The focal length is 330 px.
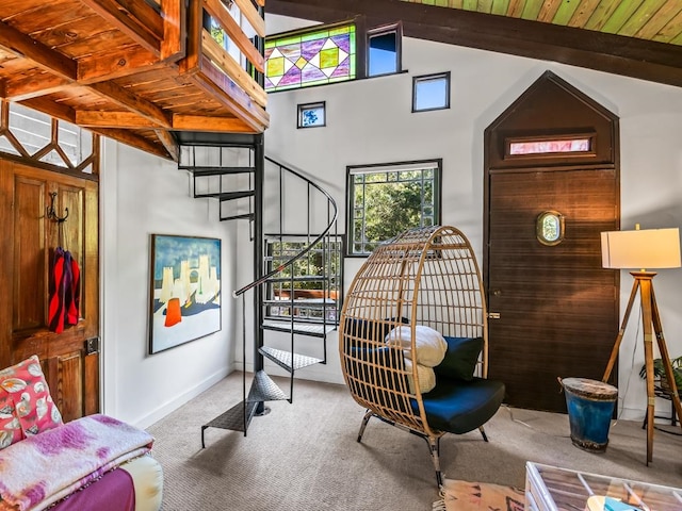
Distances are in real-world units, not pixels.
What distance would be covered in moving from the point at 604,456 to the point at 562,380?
1.82 feet

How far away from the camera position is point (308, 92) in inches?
157

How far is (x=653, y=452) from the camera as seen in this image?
2.50 meters

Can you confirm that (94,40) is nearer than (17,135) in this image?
Yes

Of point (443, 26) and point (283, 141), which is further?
point (283, 141)

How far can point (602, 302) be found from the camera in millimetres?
3098

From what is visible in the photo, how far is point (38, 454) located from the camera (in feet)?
4.99

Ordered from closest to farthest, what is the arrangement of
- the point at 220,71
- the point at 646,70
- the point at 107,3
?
the point at 107,3, the point at 220,71, the point at 646,70

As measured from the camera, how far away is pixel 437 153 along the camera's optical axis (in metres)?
3.53

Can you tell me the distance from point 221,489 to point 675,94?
4.85 m

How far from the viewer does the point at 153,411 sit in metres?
2.90

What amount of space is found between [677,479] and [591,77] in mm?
3342

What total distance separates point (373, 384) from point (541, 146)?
2.81m

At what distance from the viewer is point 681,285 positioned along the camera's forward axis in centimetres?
295

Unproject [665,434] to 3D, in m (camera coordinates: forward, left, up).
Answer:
(2.76, -2.73, -1.51)

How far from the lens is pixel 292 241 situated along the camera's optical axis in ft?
13.2

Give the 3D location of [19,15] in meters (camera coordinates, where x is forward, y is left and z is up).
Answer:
(1.34, 1.31, 0.98)

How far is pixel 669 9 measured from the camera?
2.39 meters

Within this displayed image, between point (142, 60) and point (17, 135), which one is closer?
point (142, 60)

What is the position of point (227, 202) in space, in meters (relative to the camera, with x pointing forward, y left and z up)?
(3.98, 1.37, 0.64)

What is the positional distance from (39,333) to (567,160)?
4480mm

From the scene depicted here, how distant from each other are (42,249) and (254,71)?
2015 mm

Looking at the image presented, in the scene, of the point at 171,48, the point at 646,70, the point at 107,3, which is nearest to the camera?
the point at 107,3
